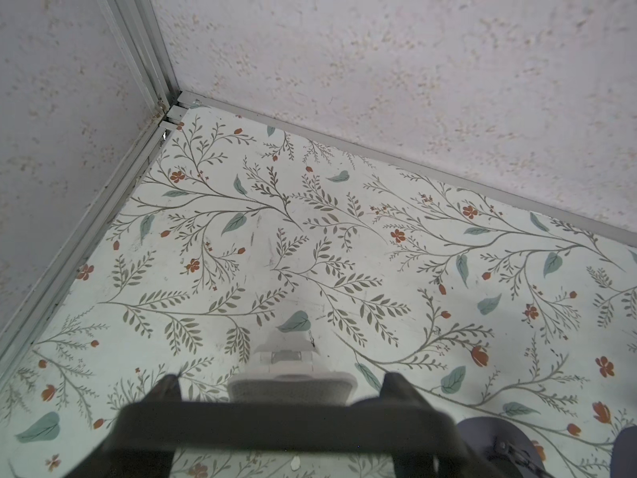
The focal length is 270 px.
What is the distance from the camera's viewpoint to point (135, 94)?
32.4 centimetres

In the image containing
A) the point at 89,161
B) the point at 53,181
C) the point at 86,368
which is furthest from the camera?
the point at 89,161

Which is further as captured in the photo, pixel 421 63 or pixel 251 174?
pixel 251 174

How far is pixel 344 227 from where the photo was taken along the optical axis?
0.958 ft

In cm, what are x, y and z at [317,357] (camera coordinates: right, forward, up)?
(-0.3, 24.0, -9.9)

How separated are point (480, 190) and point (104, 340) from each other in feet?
1.371

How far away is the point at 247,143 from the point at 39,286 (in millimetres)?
275

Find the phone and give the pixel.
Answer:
(277, 426)

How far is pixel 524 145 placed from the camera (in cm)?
29.4

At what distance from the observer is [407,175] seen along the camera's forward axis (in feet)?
1.070

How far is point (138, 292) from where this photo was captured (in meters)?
0.242

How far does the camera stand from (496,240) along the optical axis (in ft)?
1.001

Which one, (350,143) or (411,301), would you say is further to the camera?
(350,143)

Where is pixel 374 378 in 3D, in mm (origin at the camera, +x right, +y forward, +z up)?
(47, 241, -114)

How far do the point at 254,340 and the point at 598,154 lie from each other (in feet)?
1.194

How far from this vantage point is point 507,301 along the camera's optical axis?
281 mm

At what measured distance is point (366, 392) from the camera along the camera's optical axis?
0.236m

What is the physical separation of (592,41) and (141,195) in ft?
1.348
